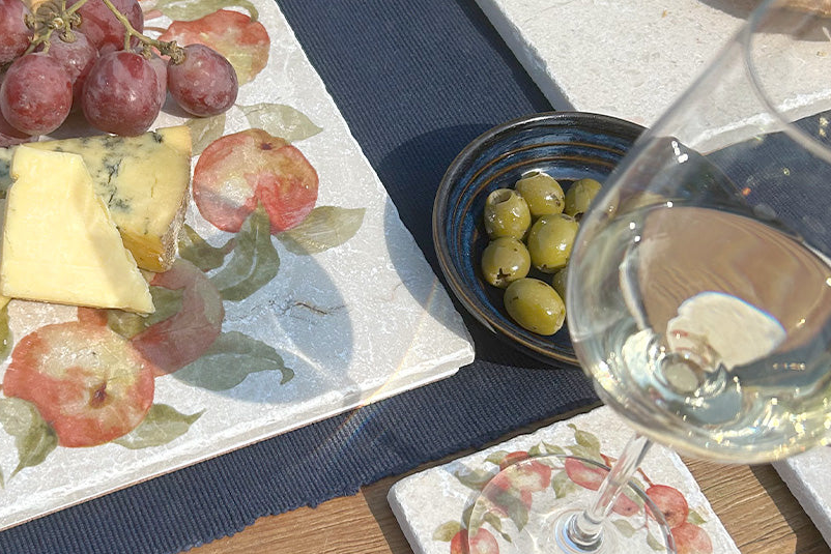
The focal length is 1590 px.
Depth estimate for the pile of olives seen at (533, 246), please. Measure in cm. Say it as you would aloud.
=> fifty-eight centimetres
What's the range from the camera to the blue cheese wedge seen at (115, 179), in cm? Say it as you would aloud.
=> fifty-six centimetres
Estimate, in the real 3D scene, the distance from the blue cheese wedge seen at (115, 179) to the single grape seen at (121, 93). Measure in cm. Say it as you would aloud.
=> three centimetres
Calculate the distance from the bunch of red grapes seen at (79, 67) to the pile of olives seen at (533, 246). Measure in cm. Say it as you would aloud.
=> eighteen centimetres
What depth would a depth sensor at the camera report for the dark ceramic bowl seen at (507, 167), in cm? Say it as you would aloud.
=> sixty centimetres
